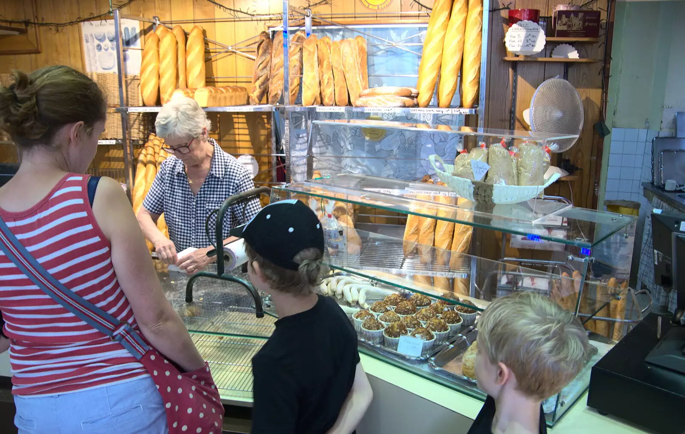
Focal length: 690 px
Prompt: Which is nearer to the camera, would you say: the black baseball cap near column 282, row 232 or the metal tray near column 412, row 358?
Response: The black baseball cap.

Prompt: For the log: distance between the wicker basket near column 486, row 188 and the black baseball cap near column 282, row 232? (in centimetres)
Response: Approximately 70.9 cm.

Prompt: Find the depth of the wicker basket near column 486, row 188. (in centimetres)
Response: Approximately 210.6 cm.

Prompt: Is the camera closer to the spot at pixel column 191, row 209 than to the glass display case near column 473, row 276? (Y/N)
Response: N.

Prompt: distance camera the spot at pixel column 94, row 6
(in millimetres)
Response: Approximately 4600 mm.

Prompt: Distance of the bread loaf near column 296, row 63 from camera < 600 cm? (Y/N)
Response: Y.

